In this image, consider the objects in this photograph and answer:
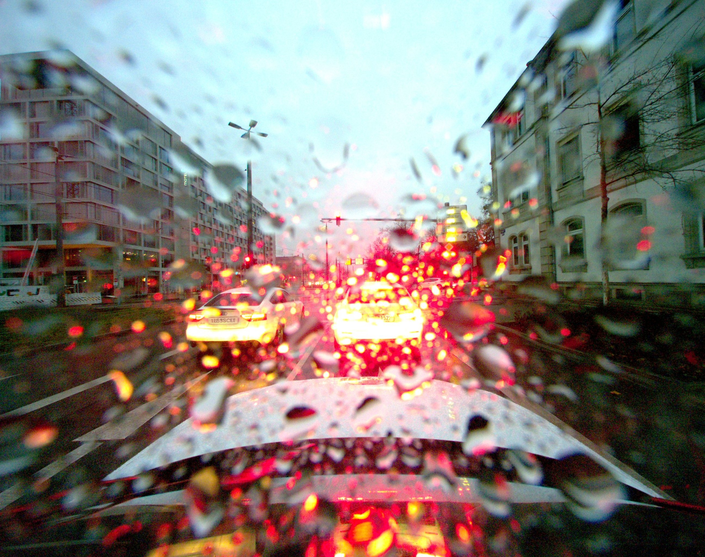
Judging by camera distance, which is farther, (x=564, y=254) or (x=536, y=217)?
(x=536, y=217)

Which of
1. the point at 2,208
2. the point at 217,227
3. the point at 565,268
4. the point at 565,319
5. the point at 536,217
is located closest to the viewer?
the point at 565,319

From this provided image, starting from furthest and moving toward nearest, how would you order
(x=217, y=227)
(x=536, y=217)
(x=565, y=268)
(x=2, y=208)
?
(x=217, y=227) → (x=2, y=208) → (x=536, y=217) → (x=565, y=268)

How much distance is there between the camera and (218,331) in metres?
5.11

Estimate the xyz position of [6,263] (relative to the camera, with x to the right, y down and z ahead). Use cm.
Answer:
(-5971, -228, 4482)

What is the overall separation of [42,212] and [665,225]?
66.4 m

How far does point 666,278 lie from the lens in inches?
329

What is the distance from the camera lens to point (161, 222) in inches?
2119

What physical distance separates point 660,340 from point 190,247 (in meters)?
70.1

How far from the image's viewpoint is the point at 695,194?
768cm

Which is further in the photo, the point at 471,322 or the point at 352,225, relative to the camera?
the point at 352,225

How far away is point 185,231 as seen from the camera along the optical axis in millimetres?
58994

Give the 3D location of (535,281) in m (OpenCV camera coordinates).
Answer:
(9.74, 0.23, 14.45)

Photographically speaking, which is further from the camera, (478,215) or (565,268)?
(478,215)

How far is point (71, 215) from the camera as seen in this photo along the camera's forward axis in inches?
1577

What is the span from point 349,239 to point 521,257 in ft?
181

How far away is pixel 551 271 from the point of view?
1313 cm

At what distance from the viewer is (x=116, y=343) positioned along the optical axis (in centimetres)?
669

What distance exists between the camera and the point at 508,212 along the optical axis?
1676cm

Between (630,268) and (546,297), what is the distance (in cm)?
420

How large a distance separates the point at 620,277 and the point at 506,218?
317 inches

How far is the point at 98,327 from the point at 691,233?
62.7ft

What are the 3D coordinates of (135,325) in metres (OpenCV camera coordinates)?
(-7.63, 1.66, 9.05)
